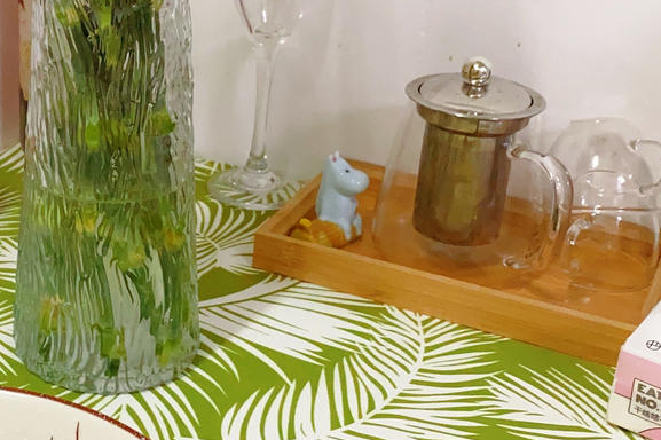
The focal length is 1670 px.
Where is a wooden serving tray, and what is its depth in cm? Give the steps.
Pixel: (462, 288)
Edges: (258, 238), (637, 321)
Size in the image = √((637 - 258)² + (321 - 238)²) = 388 px
Actual size ≈ 19.9 cm
Depth = focal length × actual size / size in the image = 1670 × 19.9 / 388 = 85.7 cm
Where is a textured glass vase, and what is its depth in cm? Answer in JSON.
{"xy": [108, 171], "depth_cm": 75.4}
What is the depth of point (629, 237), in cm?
88.6
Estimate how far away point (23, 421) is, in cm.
65.9
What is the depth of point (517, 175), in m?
0.900
